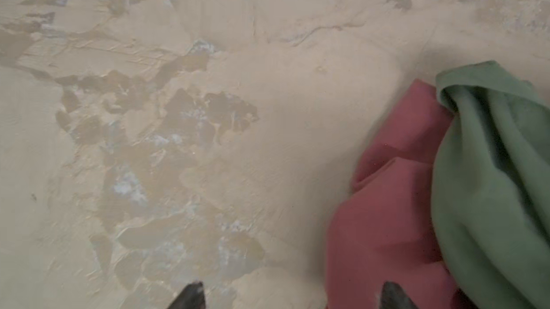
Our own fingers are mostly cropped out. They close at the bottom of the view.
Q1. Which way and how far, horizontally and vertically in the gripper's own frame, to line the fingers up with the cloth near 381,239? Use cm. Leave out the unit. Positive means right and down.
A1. 4.8, 2.8

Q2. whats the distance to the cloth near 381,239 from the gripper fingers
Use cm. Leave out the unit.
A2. 7.7

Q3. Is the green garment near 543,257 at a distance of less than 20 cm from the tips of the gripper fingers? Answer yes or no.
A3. Yes.

